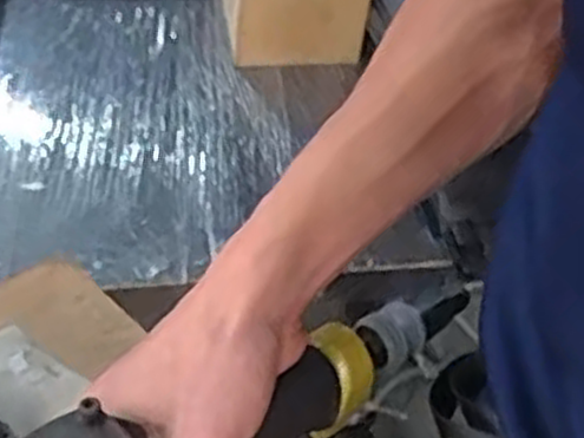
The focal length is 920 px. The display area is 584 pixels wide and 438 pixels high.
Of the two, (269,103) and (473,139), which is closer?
(473,139)

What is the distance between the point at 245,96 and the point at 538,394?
39.51 inches

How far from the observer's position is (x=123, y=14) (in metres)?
1.429

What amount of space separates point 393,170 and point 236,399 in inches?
4.67

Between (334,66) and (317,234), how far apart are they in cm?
102.8

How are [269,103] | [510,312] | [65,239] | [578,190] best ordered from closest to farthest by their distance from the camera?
[578,190], [510,312], [65,239], [269,103]

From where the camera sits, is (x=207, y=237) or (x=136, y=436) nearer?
(x=136, y=436)

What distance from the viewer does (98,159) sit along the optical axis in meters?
1.207

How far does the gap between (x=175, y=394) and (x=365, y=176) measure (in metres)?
0.121

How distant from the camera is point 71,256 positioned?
109.2cm

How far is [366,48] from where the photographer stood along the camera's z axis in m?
1.387

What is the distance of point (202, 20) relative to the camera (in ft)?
4.654

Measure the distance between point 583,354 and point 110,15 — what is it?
3.998ft

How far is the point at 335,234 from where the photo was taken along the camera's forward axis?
391 millimetres

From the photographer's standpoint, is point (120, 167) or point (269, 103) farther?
point (269, 103)

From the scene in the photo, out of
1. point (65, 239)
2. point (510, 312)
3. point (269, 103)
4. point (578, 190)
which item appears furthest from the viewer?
point (269, 103)

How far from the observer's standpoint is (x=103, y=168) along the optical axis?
1198mm

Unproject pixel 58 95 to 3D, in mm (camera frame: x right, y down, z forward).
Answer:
(-326, -173, 1285)

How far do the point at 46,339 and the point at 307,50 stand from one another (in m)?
0.833

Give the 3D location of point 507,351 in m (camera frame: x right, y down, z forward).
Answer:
(0.093, 0.057, 0.393)

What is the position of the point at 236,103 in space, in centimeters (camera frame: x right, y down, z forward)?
(-7.9, -16.6, 131.2)

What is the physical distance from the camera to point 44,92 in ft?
4.209

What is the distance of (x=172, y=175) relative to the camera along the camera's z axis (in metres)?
1.199
